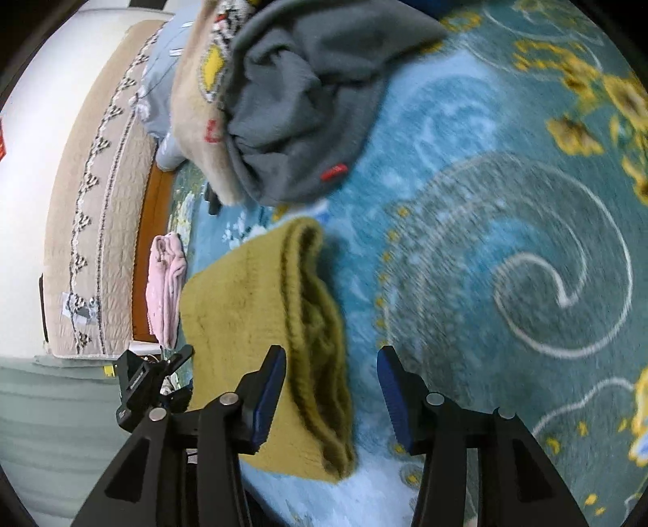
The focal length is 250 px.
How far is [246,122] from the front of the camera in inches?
6.65

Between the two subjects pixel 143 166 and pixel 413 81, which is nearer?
pixel 413 81

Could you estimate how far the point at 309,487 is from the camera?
0.648 feet

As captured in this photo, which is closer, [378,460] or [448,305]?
[448,305]

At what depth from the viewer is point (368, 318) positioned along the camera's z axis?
158 millimetres

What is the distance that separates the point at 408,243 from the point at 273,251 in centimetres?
8.5

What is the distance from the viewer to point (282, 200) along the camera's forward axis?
0.194 m

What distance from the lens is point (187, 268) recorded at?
54.6 centimetres

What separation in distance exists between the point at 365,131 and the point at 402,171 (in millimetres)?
46

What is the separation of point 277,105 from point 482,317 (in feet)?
0.606

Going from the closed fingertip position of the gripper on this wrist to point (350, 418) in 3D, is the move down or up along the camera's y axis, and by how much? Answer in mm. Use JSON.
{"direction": "down", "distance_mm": 58}

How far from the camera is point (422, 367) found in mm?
129

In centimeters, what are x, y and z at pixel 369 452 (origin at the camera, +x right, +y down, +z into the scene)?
(2.9, 12.0, 14.9)

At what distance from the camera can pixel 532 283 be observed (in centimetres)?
8.7

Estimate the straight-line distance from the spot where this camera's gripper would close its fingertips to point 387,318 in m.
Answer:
0.043

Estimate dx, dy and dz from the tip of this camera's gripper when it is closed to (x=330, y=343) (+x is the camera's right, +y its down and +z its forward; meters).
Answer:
(0.000, 0.002, 0.033)

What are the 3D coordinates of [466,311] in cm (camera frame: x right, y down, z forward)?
(6.9, 1.3, 11.2)

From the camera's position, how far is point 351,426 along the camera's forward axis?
6.27 inches

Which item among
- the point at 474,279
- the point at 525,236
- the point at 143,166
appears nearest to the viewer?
the point at 525,236

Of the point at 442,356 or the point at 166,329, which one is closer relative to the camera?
the point at 442,356

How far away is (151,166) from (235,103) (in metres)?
0.916

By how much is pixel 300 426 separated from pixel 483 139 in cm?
19.9

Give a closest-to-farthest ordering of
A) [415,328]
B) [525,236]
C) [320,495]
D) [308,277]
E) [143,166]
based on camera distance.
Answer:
[525,236] < [415,328] < [308,277] < [320,495] < [143,166]

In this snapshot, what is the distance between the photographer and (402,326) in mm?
140

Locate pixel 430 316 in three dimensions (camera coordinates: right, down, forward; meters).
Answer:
(0.055, 0.017, 0.127)

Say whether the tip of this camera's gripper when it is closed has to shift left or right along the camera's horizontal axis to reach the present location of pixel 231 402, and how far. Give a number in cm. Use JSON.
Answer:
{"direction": "left", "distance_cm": 3.4}

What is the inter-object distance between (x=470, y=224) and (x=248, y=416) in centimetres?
13.0
